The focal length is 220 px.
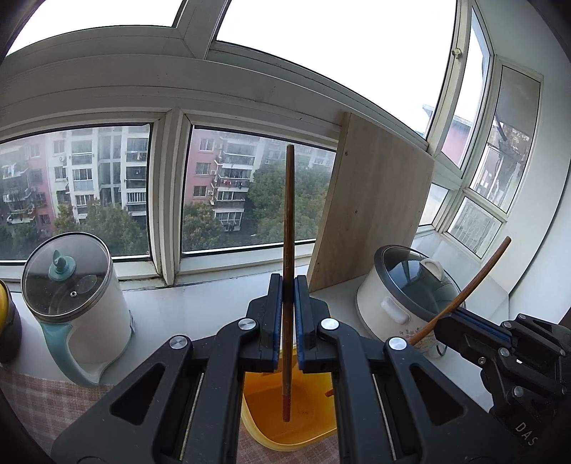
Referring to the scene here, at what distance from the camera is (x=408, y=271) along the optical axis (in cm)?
43.1

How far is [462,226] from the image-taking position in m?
1.219

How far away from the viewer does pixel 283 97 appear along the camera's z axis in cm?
31.3

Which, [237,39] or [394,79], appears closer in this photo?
[237,39]

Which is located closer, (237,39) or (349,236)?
(237,39)

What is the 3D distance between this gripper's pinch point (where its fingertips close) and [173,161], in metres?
0.273

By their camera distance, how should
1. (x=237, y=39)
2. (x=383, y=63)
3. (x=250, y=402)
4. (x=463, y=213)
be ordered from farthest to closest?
1. (x=463, y=213)
2. (x=383, y=63)
3. (x=237, y=39)
4. (x=250, y=402)

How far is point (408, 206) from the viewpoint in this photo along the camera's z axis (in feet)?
2.136

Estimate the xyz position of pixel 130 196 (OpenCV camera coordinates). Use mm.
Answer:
(-292, -54, 334)

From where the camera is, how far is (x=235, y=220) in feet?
1.609

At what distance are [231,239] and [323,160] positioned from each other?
0.296 metres

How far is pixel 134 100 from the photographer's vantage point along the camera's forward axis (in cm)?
20.4

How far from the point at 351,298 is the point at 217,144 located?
0.480 meters

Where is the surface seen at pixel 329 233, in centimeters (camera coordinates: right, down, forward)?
(9.3, 1.7, 46.7)

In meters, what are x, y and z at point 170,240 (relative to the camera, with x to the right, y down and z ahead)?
(-0.214, 0.027, 0.365)

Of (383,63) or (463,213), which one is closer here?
(383,63)

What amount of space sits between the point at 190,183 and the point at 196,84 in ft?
0.637

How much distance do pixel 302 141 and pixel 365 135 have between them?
0.136m

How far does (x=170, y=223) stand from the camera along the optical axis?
1.126 feet

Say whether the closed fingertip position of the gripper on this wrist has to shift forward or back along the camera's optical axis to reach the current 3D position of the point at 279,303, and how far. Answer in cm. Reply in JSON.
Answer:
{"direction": "back", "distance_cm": 3.8}

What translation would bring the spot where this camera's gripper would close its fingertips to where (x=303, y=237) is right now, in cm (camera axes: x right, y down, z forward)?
(5.0, 0.1, 51.6)

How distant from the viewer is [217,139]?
36.4 centimetres

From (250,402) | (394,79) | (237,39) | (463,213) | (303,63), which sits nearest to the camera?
(250,402)

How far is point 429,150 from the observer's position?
2.388 feet

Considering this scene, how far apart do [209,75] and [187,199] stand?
9.51 inches

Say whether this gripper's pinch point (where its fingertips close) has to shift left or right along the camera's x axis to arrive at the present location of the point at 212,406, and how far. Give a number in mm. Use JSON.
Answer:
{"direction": "left", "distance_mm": 19}

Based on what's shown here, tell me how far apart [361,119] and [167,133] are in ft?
1.173
